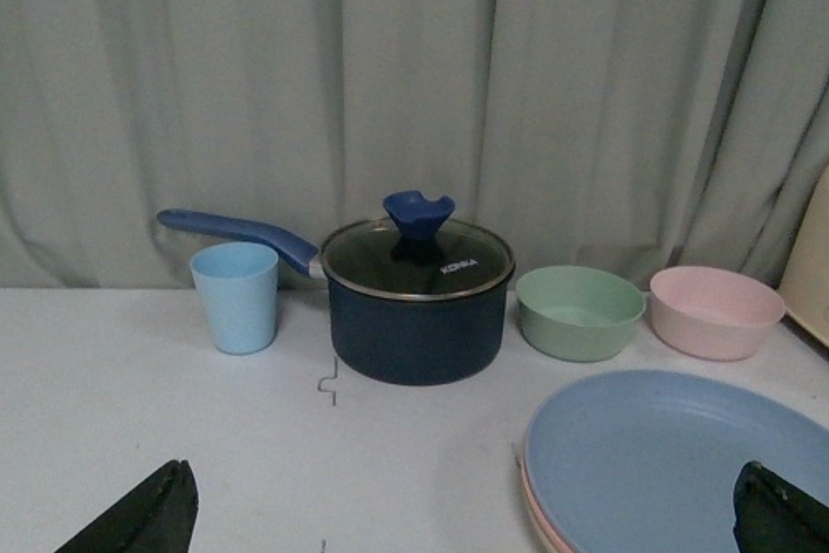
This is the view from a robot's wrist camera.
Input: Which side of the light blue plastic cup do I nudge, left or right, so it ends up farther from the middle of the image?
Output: right
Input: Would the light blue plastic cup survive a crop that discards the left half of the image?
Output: no
